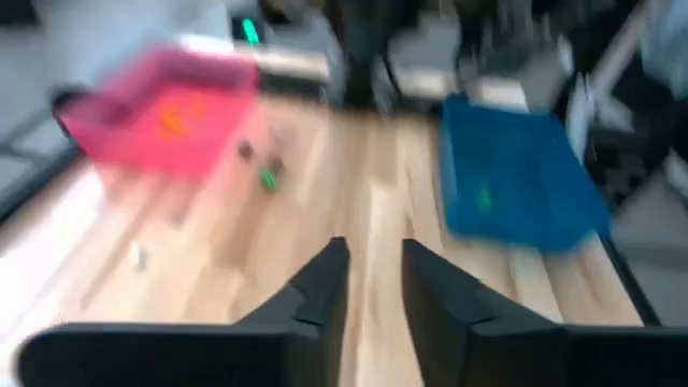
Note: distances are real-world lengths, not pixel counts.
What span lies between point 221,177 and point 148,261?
0.490ft

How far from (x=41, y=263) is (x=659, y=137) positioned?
0.964m

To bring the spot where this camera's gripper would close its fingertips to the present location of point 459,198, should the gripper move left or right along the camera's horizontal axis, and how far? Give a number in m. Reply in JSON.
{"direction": "right", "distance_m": 0.124}

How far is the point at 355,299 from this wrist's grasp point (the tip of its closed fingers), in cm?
27.9

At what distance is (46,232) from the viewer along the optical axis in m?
0.388

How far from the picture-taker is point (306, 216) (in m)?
0.449

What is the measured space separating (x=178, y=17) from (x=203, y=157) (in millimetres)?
3418

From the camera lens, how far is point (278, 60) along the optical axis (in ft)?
2.429

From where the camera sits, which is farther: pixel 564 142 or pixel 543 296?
pixel 564 142

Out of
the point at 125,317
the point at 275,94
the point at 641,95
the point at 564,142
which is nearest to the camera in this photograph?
the point at 125,317

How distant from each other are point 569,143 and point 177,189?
22.10 inches

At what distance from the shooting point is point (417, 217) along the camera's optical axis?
1.540ft

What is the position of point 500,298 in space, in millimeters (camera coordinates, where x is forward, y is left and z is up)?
(66, -30, -20)

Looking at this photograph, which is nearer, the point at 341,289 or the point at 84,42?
the point at 341,289

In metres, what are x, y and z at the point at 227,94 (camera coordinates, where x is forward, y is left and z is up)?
(0.638, 0.218, 0.188)

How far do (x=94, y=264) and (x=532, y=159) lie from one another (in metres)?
0.645

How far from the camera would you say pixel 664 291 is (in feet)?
4.973

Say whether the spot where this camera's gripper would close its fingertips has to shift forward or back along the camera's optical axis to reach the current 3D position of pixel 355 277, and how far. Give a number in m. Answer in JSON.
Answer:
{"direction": "forward", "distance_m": 0.282}

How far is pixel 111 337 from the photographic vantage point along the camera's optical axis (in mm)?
34

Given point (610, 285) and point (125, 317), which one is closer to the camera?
point (125, 317)

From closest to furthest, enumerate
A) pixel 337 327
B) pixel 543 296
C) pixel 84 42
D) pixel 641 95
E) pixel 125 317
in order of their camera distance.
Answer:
pixel 337 327 < pixel 125 317 < pixel 543 296 < pixel 641 95 < pixel 84 42

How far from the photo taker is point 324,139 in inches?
22.62

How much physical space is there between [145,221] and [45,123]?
2.098 m

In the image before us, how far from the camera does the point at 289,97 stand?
655 millimetres

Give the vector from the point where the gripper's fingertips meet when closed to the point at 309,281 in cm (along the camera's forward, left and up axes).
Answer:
(-3.5, 1.8, 0.1)

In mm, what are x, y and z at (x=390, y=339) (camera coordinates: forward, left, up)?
(346, -44, -142)

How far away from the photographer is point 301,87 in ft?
2.184
